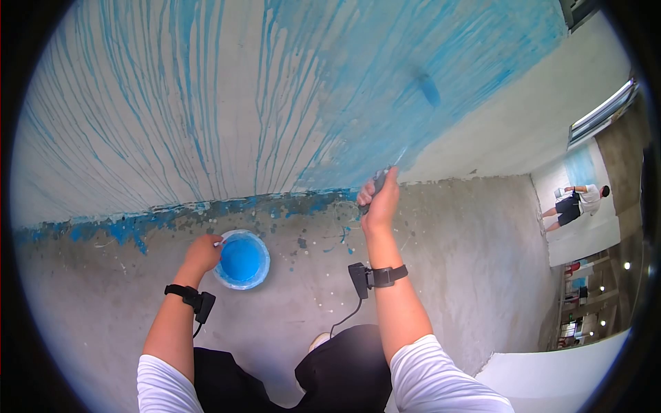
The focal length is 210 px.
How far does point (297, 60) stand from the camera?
0.870 feet

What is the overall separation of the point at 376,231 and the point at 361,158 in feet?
1.184

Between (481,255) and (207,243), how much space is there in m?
1.701

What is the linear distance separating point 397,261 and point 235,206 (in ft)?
1.981

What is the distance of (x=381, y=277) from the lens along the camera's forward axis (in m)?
0.355

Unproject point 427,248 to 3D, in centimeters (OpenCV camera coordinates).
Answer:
(50.4, 27.9, 103.8)

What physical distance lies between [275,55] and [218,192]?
1.711 ft

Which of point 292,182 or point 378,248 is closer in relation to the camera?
point 378,248

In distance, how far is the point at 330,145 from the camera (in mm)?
549

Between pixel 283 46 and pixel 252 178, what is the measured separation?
17.49 inches

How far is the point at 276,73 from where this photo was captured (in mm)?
278

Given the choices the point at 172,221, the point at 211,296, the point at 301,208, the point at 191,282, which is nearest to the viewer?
the point at 191,282

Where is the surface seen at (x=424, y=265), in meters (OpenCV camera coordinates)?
(0.470, 0.357, 0.988)

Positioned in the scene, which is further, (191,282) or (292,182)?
(292,182)

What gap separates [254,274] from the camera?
0.617 meters

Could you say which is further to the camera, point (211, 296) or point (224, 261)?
point (224, 261)

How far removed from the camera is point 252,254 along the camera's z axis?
658mm

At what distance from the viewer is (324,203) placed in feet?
2.903

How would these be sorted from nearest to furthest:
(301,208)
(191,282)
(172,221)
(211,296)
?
(191,282) < (211,296) < (172,221) < (301,208)

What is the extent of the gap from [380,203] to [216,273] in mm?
492

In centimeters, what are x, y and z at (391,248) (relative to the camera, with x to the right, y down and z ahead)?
(10.6, 9.7, 37.3)

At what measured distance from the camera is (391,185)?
0.382 metres

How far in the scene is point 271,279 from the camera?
693 mm
